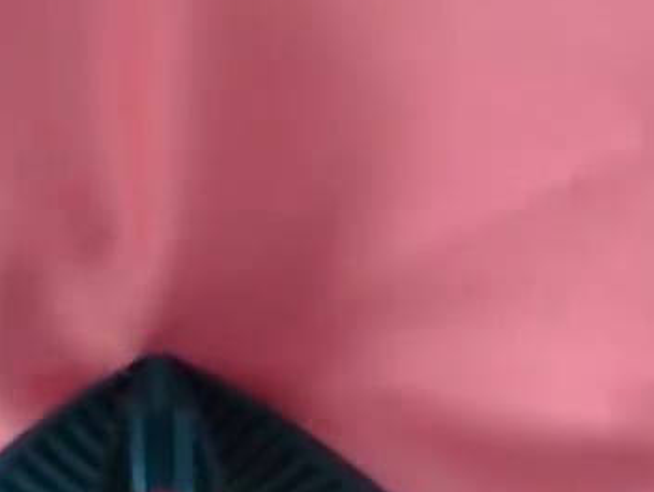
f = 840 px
Input: How far is the surface at (322, 470) from me, looking through this camera?
Output: 0.102 metres
Input: Measure the straight-line distance from the surface at (587, 257) to the red shirt located at (372, 109).
Output: 0.036 metres
Input: Say how far the surface at (342, 58) is from the surface at (251, 126).
Output: 0.015 metres
Input: Camera distance of the red shirt located at (372, 109)?
Output: 0.116 metres
Input: From this vantage point, how far off is the surface at (514, 345)?
Output: 0.122 metres
Input: Would the surface at (251, 126) be more than 0.2 metres from the camera in this shot? Write 1 for yes and 0 for no.
Output: 0
